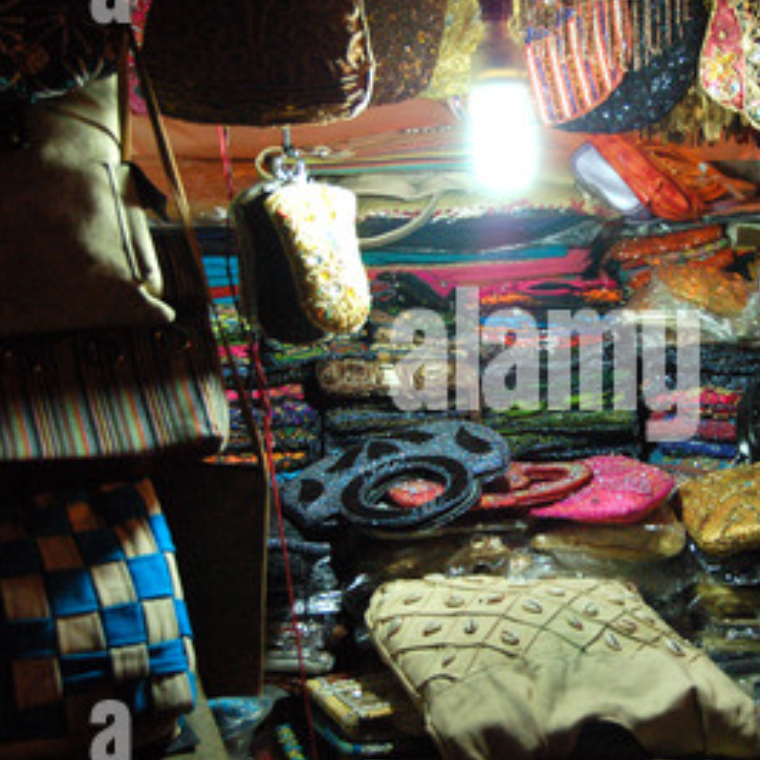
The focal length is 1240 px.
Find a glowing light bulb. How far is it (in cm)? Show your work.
Location: (503, 133)
Edges: (497, 78), (509, 190)
Apparent size = √((509 − 497)² + (190 − 78)²) = 113 px
Physical size ≈ 10.7 cm
Depth = focal length × physical size / apparent size = 1240 × 10.7 / 113 = 117.4 cm
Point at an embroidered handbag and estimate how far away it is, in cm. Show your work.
Location: (554, 678)
Edges: (371, 638), (758, 724)
Apparent size = √((758 − 371)² + (724 − 638)²) = 396 px
Physical size ≈ 34.9 cm
Depth = focal length × physical size / apparent size = 1240 × 34.9 / 396 = 109.3 cm
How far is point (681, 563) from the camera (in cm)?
142.5
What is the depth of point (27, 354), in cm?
91.0
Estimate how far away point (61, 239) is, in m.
0.891
